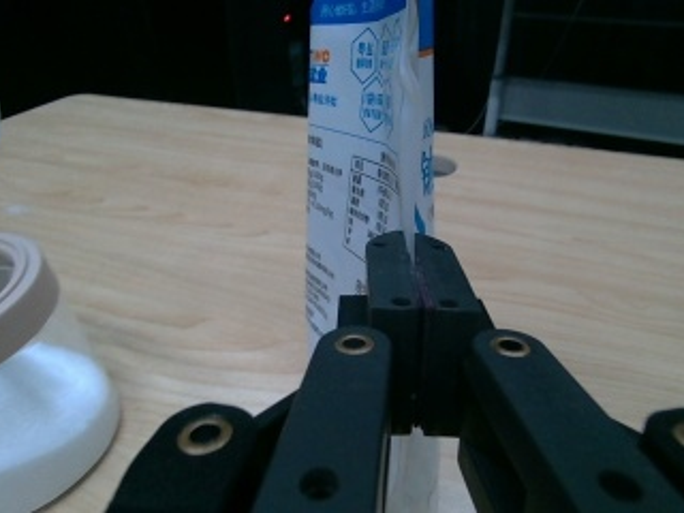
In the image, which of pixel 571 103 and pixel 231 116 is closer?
pixel 231 116

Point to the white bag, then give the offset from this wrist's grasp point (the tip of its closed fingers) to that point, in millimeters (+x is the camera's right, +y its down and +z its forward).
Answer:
(368, 137), offset (-8, -38, 11)

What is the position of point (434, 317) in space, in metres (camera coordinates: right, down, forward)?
(0.016, 0.010, 0.078)

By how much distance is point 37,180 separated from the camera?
1.502 feet

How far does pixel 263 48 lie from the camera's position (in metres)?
1.547

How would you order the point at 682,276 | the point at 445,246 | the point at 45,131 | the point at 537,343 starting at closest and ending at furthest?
the point at 537,343 < the point at 445,246 < the point at 682,276 < the point at 45,131

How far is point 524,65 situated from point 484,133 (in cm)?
24.8

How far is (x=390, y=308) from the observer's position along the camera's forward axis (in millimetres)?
79

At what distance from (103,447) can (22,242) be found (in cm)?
9.6

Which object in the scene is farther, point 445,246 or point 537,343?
point 445,246

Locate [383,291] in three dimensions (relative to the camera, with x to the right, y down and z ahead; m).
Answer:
(0.008, 0.006, 0.085)

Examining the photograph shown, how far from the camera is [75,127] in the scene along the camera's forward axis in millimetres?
573

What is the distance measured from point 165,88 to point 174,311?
4.641 ft

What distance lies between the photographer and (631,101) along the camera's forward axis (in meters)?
1.348

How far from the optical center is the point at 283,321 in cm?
27.8

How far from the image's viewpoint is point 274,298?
297 mm

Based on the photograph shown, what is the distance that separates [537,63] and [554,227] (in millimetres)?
1345

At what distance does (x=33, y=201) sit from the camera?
16.66 inches
